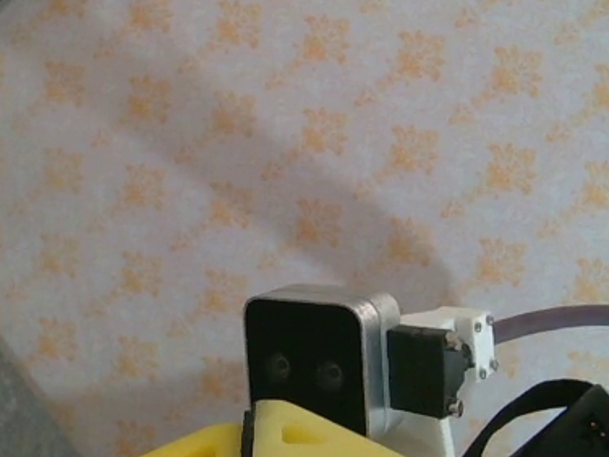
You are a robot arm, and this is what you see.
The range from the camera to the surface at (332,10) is 64cm.
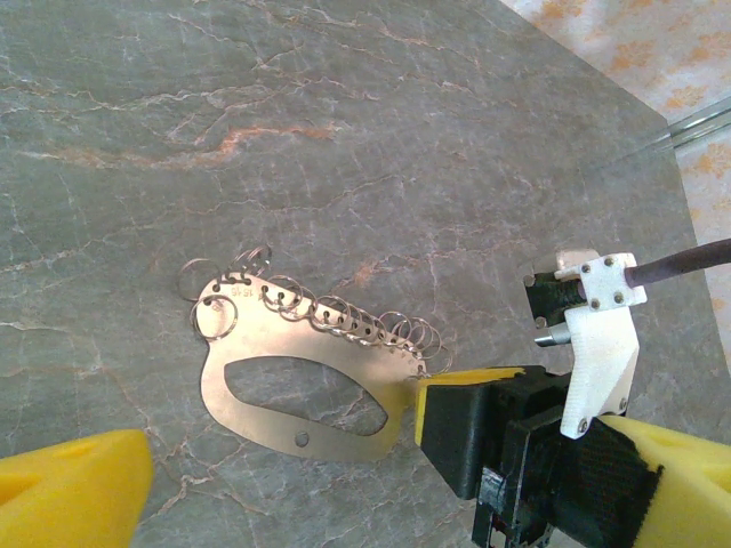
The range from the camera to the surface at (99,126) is 22cm.
